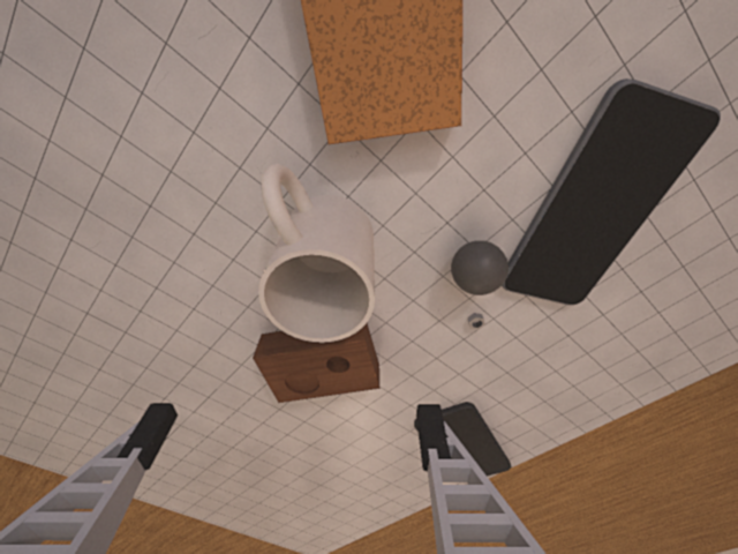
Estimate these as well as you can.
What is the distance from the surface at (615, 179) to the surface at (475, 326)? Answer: 14.8 cm
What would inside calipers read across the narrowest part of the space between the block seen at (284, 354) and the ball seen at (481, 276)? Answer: 8.4 cm
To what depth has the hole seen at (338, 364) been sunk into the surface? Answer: 1.0 cm
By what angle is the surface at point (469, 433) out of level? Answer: 0 deg
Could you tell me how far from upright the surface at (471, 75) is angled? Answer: 90 deg
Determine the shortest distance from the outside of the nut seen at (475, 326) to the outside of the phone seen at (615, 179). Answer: 3.2 cm
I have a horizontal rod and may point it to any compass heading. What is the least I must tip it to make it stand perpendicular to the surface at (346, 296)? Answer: 0 deg
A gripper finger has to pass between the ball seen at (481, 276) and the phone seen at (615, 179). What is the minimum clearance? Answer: 1.2 cm
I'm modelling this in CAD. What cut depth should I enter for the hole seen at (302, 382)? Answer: 0.3 cm
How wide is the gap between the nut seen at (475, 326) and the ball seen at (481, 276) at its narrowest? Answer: 4.1 cm
